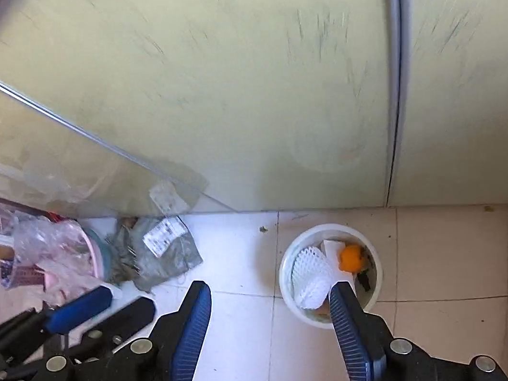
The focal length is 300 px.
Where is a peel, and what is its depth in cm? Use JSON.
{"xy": [351, 258], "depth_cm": 48.2}
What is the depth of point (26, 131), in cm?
21.0
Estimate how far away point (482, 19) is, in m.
0.087
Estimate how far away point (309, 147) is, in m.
0.257
